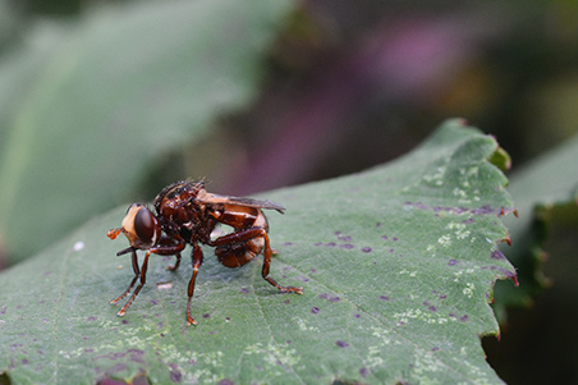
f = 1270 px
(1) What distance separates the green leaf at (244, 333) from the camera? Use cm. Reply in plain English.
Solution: In camera coordinates, the green leaf at (244, 333) has a depth of 7 cm.
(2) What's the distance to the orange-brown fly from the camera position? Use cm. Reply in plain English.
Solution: By my estimate, the orange-brown fly is 8 cm from the camera.
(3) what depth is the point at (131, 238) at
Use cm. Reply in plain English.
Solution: The estimated depth of the point at (131, 238) from the camera is 8 cm.
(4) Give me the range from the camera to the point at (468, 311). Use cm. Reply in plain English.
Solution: Looking through the camera, the point at (468, 311) is about 7 cm away.
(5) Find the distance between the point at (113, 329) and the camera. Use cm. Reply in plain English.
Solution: By my estimate, the point at (113, 329) is 7 cm from the camera.
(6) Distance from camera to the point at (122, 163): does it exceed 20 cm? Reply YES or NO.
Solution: NO.
